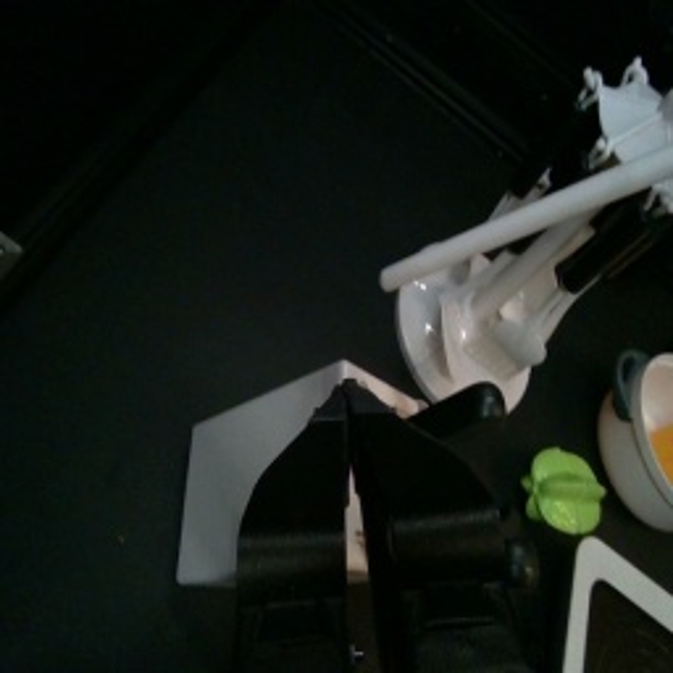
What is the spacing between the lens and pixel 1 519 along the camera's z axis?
0.278 m

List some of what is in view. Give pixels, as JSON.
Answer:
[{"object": "white knife block", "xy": [251, 474]}, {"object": "bowl", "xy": [645, 435]}, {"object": "white utensil rack", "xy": [477, 329]}]
